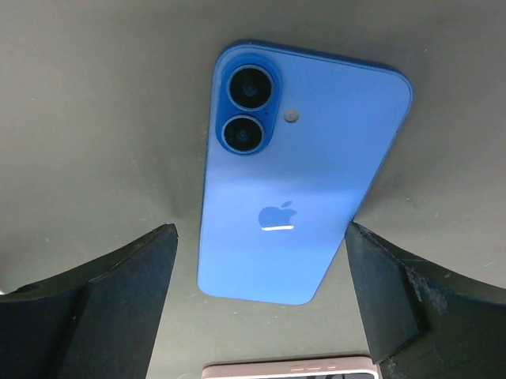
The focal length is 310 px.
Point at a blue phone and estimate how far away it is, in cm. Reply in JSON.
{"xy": [304, 125], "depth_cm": 11.7}
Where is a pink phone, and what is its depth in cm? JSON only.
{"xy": [345, 367], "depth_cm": 24.5}
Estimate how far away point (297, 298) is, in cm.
18.9
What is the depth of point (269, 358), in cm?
26.2
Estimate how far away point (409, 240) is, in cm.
16.5
